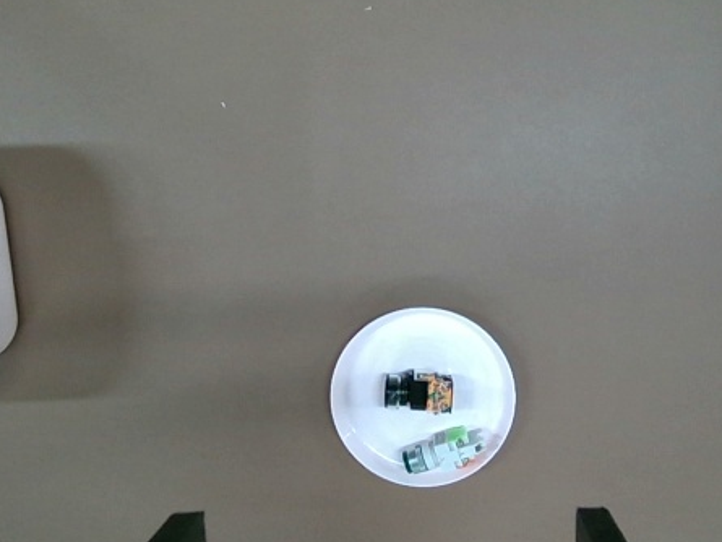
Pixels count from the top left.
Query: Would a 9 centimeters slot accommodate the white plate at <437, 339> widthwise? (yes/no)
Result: No
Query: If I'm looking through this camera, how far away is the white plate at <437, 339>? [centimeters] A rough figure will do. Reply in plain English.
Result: The z-distance from the camera to the white plate at <437, 339> is 63 centimeters.
